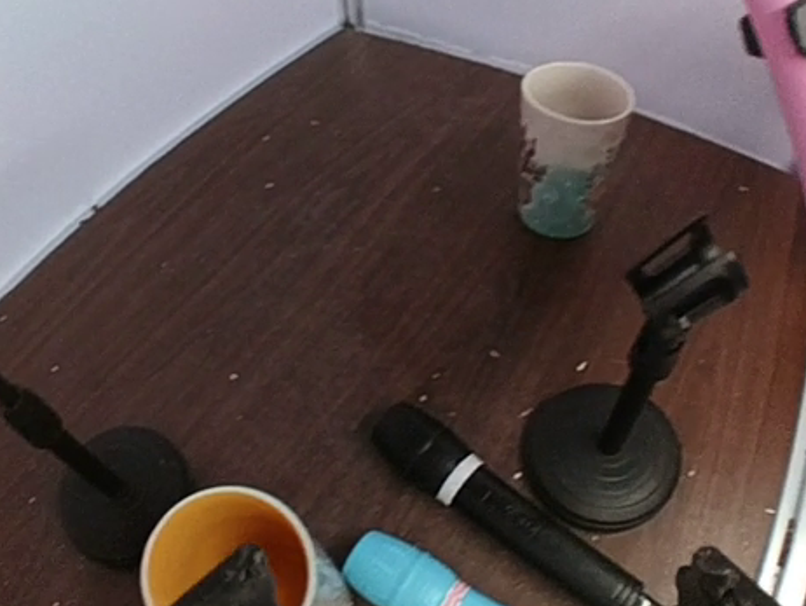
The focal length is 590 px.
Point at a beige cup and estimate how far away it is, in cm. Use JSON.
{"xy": [569, 149], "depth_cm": 44.7}
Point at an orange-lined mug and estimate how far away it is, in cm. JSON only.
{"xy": [208, 530], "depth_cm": 27.0}
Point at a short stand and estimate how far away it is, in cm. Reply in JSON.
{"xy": [609, 439], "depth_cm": 36.6}
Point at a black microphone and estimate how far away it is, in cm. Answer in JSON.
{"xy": [506, 509], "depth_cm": 34.2}
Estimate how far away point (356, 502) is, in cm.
37.4
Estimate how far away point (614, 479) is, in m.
0.369
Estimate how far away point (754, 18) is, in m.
0.177
